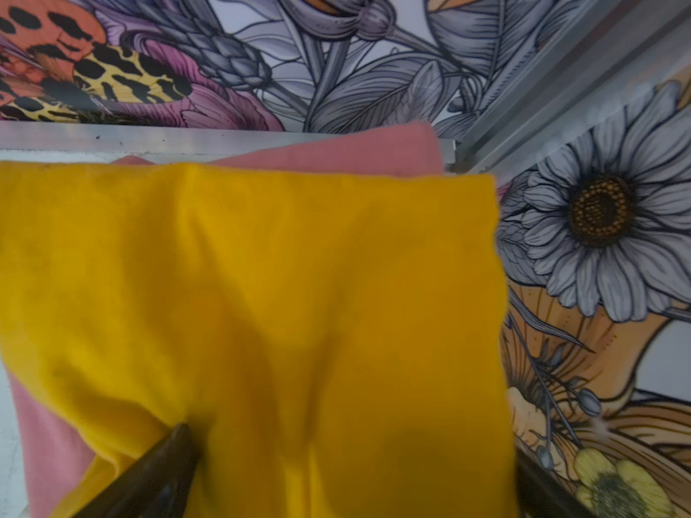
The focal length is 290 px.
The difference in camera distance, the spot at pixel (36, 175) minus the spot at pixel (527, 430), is -14.9 cm.
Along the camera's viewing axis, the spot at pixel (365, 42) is 17.3 cm out.
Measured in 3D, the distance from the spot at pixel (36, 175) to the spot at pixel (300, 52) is 14.3 cm.
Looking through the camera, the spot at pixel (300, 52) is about 17.6 cm away.
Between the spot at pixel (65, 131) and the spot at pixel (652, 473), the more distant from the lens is the spot at pixel (65, 131).
